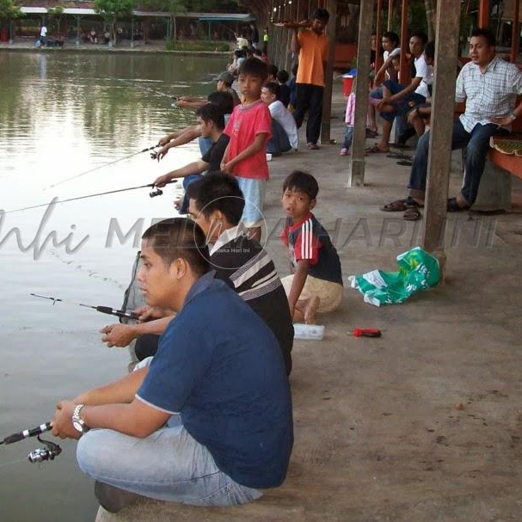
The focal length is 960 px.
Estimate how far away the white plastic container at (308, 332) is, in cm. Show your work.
Endpoints: (293, 330), (324, 332)
True span ≈ 14.9 cm
Span in pixels = √((324 − 293)² + (332 − 330)²) = 31 px
Depth = focal length × true span / span in pixels = 960 × 14.9 / 31 = 461.4 cm
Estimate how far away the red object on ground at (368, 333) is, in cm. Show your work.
Endpoints: (351, 332), (381, 333)
True span ≈ 14.8 cm
Span in pixels = √((381 − 351)² + (333 − 332)²) = 30 px
Depth = focal length × true span / span in pixels = 960 × 14.8 / 30 = 473.6 cm
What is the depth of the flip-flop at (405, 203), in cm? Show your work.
Endpoints: (381, 210), (421, 203)
True span ≈ 32.0 cm
Span in pixels = √((421 − 381)² + (210 − 203)²) = 41 px
Depth = focal length × true span / span in pixels = 960 × 32.0 / 41 = 749.3 cm
